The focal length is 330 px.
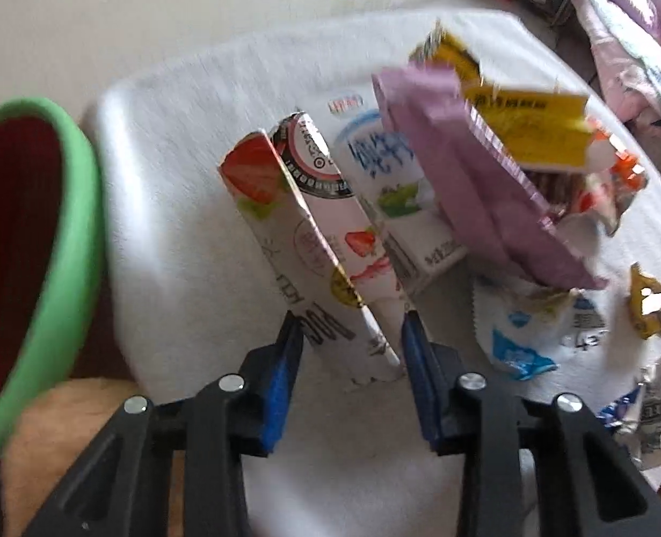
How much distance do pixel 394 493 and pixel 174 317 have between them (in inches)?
5.27

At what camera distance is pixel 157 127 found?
185 millimetres

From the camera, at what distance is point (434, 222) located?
138mm

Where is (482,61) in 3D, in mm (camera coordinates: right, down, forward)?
(154, -211, 264)

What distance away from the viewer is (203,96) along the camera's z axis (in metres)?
0.20

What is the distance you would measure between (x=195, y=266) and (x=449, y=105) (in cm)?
13.7

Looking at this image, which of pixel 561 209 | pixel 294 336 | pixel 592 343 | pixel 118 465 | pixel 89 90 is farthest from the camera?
pixel 89 90

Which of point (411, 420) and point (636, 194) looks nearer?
point (411, 420)

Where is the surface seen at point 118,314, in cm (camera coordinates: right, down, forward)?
(-9.7, 2.3, 12.9)

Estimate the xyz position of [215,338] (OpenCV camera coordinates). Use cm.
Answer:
(-5.4, 3.3, 14.7)

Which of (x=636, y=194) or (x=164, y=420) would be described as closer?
(x=164, y=420)

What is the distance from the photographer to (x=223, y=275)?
0.517ft

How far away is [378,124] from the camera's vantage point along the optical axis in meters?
0.15

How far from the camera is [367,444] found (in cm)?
13.7

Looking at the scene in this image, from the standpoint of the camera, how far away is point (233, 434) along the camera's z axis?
6.7 cm

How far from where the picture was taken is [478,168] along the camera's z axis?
0.11 m

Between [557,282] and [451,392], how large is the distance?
0.10 m

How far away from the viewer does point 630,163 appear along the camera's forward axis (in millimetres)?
169

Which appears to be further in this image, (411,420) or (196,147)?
(196,147)

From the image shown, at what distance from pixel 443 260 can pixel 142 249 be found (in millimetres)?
136

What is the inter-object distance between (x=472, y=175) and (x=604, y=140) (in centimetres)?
13.6

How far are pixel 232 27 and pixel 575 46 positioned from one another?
1.76 meters

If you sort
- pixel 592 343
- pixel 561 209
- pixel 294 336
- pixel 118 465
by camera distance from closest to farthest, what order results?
pixel 118 465, pixel 294 336, pixel 592 343, pixel 561 209
